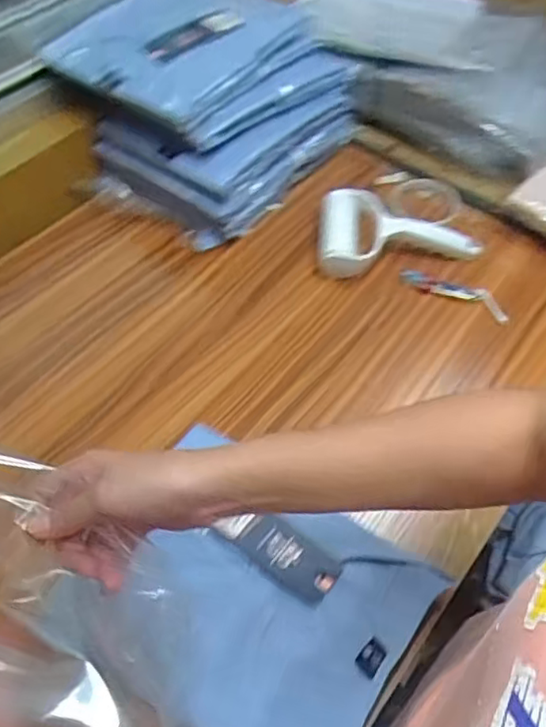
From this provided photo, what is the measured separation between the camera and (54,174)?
2.505 ft

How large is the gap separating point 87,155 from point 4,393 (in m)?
0.314

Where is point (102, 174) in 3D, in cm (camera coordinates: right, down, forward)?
(-20.8, -23.1, 80.4)

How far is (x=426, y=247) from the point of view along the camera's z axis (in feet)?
2.479

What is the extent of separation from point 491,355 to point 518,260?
14.6 cm

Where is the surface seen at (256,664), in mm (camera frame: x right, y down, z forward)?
(-13, 233, 467)

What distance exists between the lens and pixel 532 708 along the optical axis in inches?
8.49

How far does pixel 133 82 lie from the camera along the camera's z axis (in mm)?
731

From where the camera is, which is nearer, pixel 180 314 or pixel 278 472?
pixel 278 472

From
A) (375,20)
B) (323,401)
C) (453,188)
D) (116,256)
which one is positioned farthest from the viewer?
(375,20)

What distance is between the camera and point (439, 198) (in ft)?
2.733

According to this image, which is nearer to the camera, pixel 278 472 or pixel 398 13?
pixel 278 472

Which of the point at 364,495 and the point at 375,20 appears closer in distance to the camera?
the point at 364,495

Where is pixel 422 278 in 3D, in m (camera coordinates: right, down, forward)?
(0.178, -0.100, 0.741)

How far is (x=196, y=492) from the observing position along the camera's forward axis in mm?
367

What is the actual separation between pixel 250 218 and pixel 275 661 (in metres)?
0.497

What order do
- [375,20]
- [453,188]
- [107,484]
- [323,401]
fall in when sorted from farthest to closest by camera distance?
[375,20] → [453,188] → [323,401] → [107,484]

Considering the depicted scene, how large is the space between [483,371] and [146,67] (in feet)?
1.666

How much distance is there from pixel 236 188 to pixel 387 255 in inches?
7.53

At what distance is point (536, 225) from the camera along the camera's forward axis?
0.759m

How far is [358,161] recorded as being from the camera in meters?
0.872

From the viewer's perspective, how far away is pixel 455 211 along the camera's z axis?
0.820 m

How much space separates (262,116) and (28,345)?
382 mm
